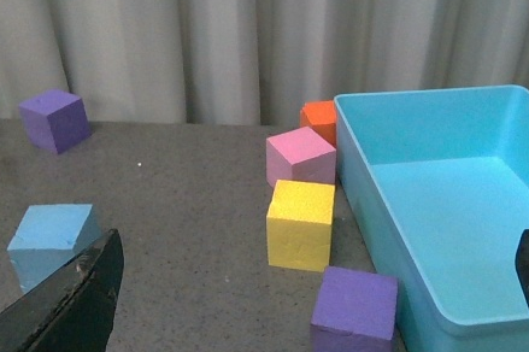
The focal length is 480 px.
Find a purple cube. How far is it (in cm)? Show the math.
Location: (354, 315)
Edges: (311, 325), (395, 331)
Span in pixels = √((395 - 311)² + (331 - 325)²) = 84 px
Physical span ≈ 5.9 cm
Distance from the camera = focal length · physical span / span in pixels = 480 · 5.9 / 84 = 33.7 cm
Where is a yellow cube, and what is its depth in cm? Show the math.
Location: (300, 213)
Edges: (296, 268), (302, 183)
Span in pixels = √((302 - 296)² + (268 - 183)²) = 85 px
Physical span ≈ 8.2 cm
Distance from the camera = focal length · physical span / span in pixels = 480 · 8.2 / 85 = 46.3 cm
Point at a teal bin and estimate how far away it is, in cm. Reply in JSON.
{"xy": [451, 171], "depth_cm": 60.8}
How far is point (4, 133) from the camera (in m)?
0.70
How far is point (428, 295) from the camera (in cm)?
31.9
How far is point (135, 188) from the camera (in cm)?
58.4
